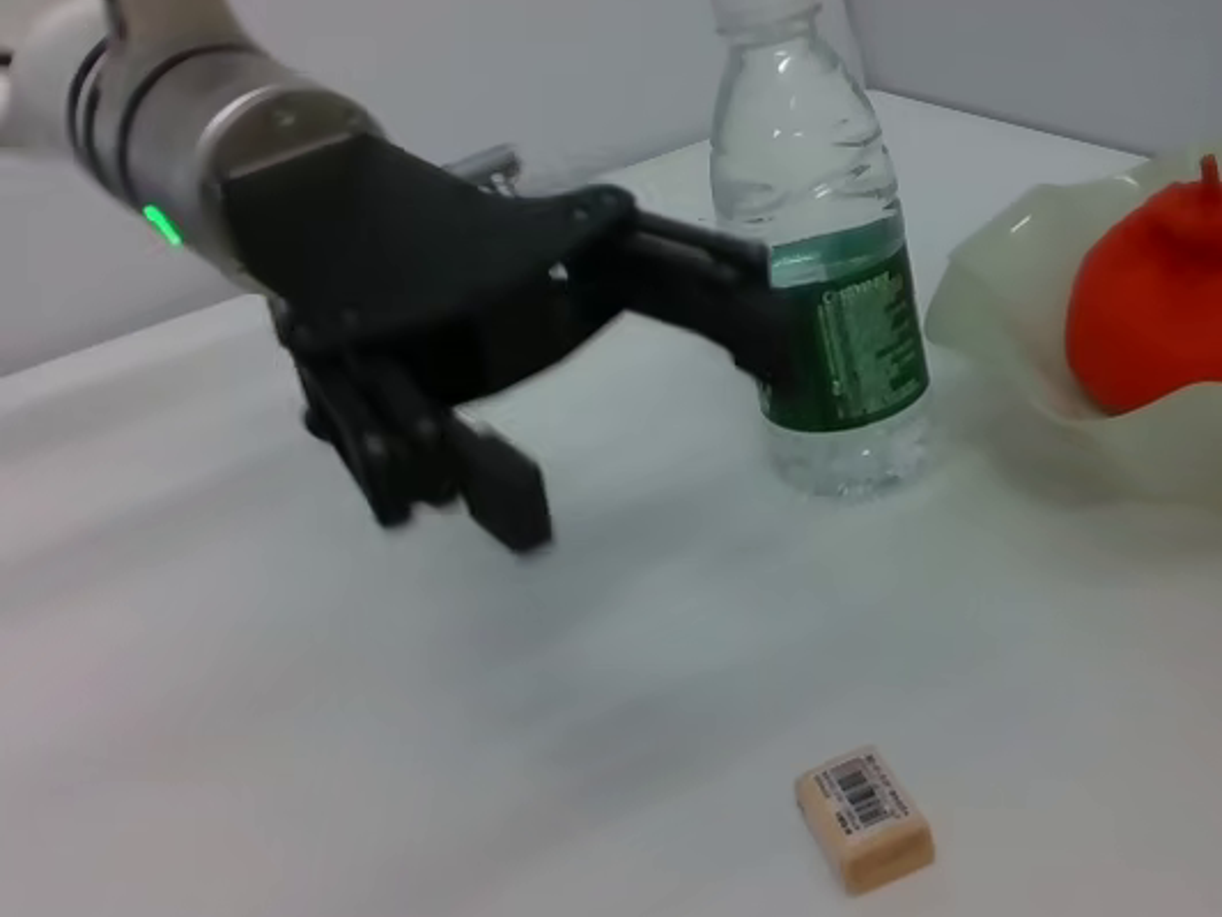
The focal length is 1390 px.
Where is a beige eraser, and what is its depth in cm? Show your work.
Pixel: (876, 840)
Edges: (835, 759), (894, 878)
Span in pixels = √((894 - 835)² + (878 - 759)²) = 133 px
Actual span ≈ 3.3 cm
Depth = focal length × actual span / span in pixels = 1390 × 3.3 / 133 = 34.5 cm
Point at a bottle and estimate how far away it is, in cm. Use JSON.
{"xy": [805, 185], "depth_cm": 42.2}
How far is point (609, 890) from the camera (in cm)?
33.4
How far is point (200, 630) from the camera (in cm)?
48.5
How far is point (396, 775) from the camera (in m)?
0.390
